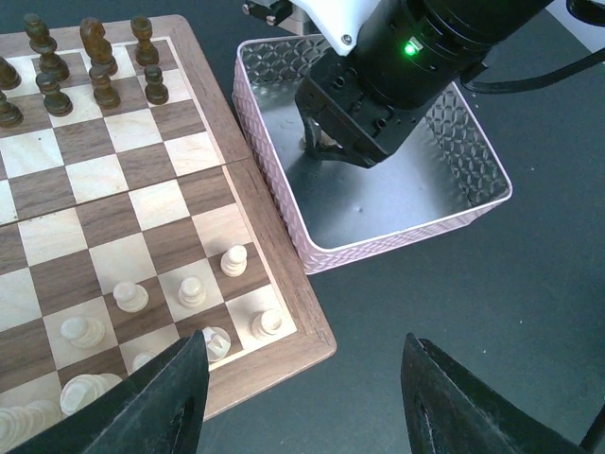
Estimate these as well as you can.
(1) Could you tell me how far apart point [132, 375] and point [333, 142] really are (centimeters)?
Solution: 23 centimeters
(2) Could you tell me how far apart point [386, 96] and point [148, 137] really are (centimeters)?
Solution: 16 centimeters
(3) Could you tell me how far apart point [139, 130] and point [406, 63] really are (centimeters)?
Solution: 18 centimeters
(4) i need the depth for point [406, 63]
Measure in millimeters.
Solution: 178 millimeters
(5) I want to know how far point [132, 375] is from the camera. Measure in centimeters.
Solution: 7 centimeters
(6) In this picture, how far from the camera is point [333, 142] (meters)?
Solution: 0.28 meters
